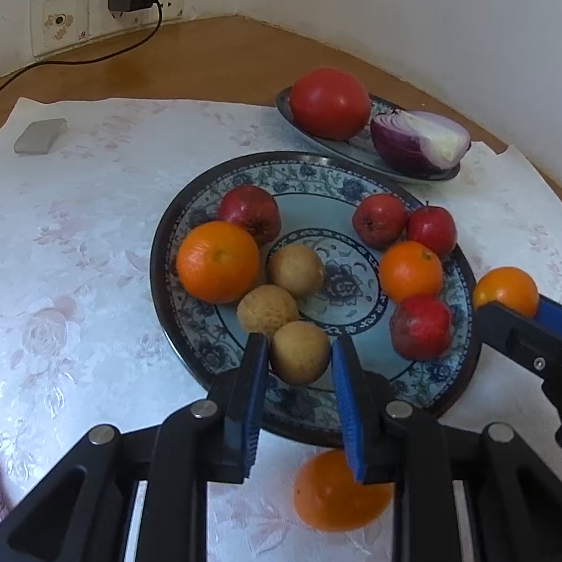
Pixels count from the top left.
Sweeping your gaze up the frame from its lower edge, which would you notice first, the cut red onion or the orange at x=216, y=263?

the orange

If the orange at x=216, y=263 should be pushed away from the cut red onion, do the fingers go on its left or right side in the camera image?

right

If a scanner read the photo column by column starting from the right, which would it reach first: the tomato at x=330, y=103 or the cut red onion?

the cut red onion

With +z pointing forward from the camera, does the tomato at x=330, y=103 have the lesser z coordinate compared with the orange at x=216, y=263?

no

If the box drawn around the orange at x=216, y=263 is expanded until it covers the tomato at x=330, y=103 too, which vertical edge of the box stays where it was, the left or right one?

left

If the tomato at x=330, y=103 were moved to exactly where the orange at x=216, y=263 is, would it look smaller in the photo?

no

